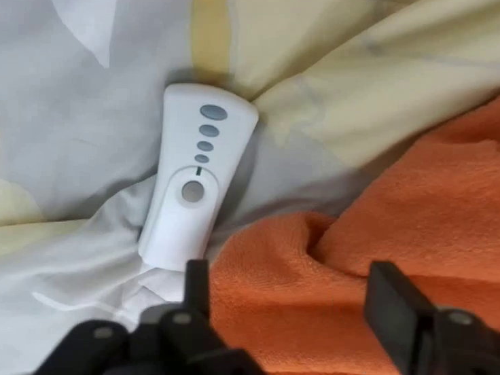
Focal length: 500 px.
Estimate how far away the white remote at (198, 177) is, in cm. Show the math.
Physical size ≈ 12.9 cm
Opposite edges: (182, 271), (214, 87)
Apparent size = √((214 - 182)² + (271 - 87)²) = 187 px
Depth = focal length × physical size / apparent size = 500 × 12.9 / 187 = 34.5 cm
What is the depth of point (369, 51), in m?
0.295
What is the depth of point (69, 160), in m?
0.348
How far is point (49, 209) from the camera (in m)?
0.365
